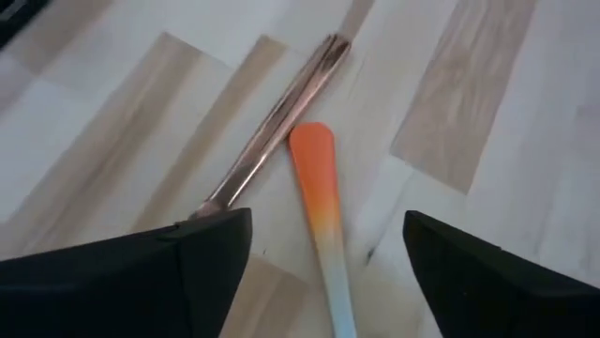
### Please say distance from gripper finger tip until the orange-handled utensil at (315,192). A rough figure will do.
About 3 cm straight-line.

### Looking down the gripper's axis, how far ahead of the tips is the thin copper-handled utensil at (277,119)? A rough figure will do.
Something like 5 cm.

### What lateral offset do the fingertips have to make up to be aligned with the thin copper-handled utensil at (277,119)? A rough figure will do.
2 cm left to line up with the thin copper-handled utensil at (277,119).

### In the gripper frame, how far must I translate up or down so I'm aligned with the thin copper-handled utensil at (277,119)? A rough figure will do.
3 cm up relative to the gripper axis.

